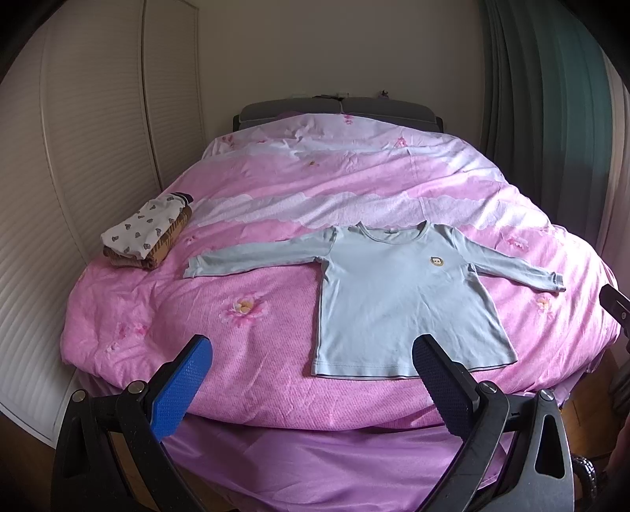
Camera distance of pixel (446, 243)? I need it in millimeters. Estimated at 494 mm.
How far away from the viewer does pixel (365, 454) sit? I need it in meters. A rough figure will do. It's about 0.21 m away.
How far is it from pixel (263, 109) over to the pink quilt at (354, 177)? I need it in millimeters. Straight line: 1632 mm.
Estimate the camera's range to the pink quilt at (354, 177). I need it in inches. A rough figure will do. About 27 in.
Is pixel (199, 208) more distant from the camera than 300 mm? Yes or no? Yes
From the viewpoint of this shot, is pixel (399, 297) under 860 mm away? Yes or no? Yes
